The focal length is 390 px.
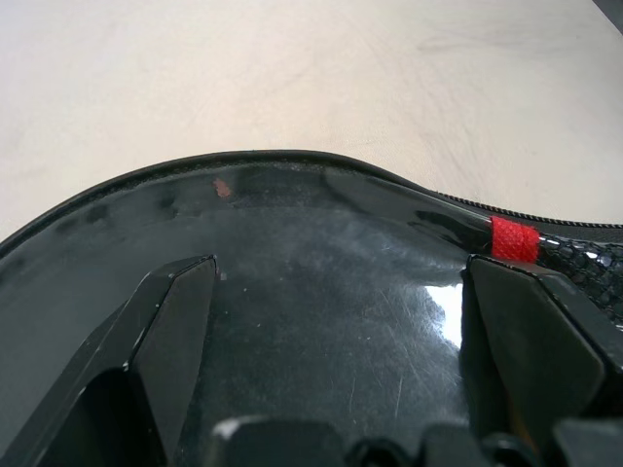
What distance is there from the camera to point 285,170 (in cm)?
12.1

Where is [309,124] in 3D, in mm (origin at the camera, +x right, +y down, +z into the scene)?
(-1, -47, 161)

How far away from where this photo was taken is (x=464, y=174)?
14.1 centimetres

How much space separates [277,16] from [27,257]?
0.191m

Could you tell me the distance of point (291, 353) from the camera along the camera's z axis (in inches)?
3.70

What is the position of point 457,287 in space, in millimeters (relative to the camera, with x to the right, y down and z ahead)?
(38, 14, 101)

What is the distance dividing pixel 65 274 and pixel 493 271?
11.3 cm

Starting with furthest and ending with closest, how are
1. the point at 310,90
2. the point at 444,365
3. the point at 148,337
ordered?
1. the point at 310,90
2. the point at 444,365
3. the point at 148,337

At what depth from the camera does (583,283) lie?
96 millimetres

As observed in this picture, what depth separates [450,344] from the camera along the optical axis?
0.093m

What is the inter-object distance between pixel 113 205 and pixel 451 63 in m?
0.166

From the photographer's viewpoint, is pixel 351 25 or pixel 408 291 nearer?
pixel 408 291

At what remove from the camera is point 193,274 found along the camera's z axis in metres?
0.086

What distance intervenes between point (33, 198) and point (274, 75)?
11.5 centimetres

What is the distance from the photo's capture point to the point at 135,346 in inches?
2.39

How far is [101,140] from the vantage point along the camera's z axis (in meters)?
0.156

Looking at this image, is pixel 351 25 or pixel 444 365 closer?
pixel 444 365

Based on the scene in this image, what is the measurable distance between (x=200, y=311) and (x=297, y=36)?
177 mm

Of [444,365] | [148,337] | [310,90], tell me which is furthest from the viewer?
[310,90]

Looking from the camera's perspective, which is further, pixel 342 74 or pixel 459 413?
pixel 342 74

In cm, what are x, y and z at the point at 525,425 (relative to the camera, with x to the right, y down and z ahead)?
(4.3, 3.8, 7.6)

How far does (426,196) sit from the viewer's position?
113 millimetres

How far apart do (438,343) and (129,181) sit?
0.331 ft
